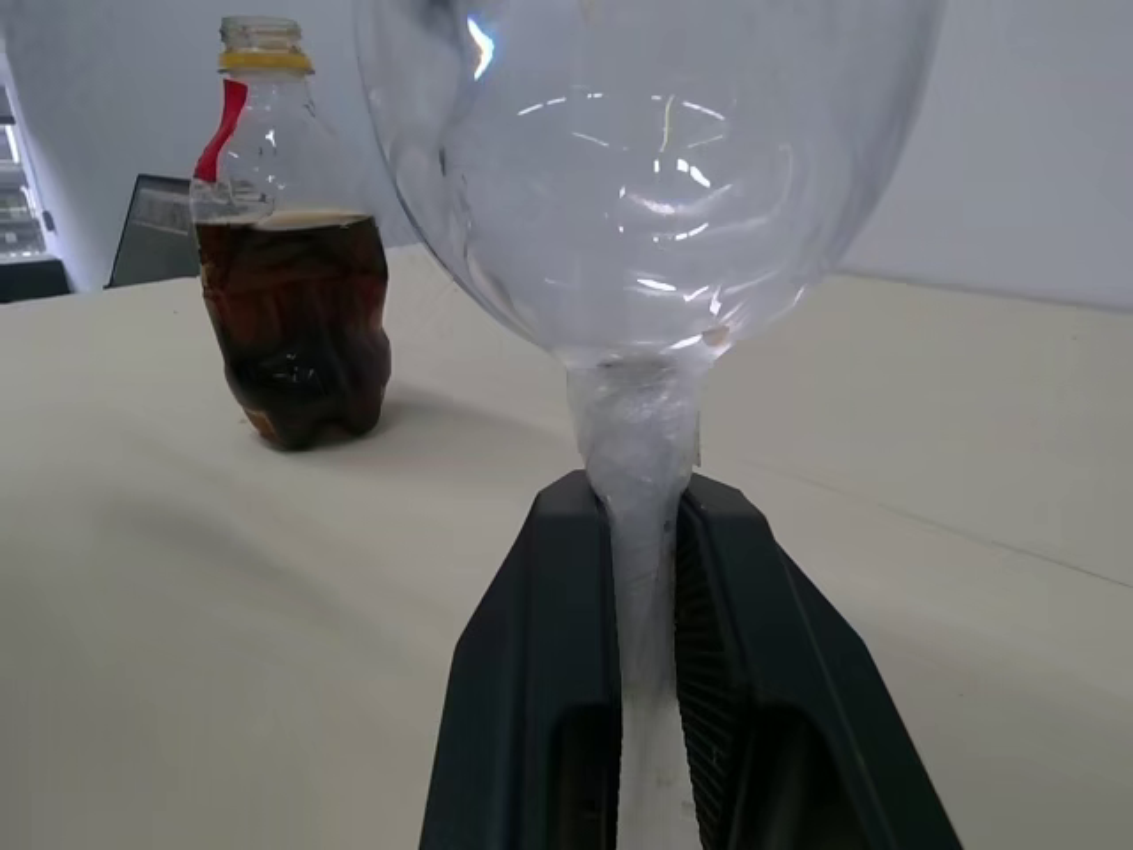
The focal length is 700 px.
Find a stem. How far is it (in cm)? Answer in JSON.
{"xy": [634, 408], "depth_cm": 8.5}
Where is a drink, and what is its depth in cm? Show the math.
Location: (292, 278)
Endpoints: (286, 213), (316, 439)
Span in pixels = sqrt((316 - 286)^2 + (439 - 213)^2) = 228 px
Physical span: about 9.1 cm
Depth = focal length * physical span / span in pixels = 700 * 9.1 / 228 = 27.9 cm
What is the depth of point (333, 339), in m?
0.275
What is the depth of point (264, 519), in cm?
24.4
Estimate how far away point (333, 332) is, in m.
0.275
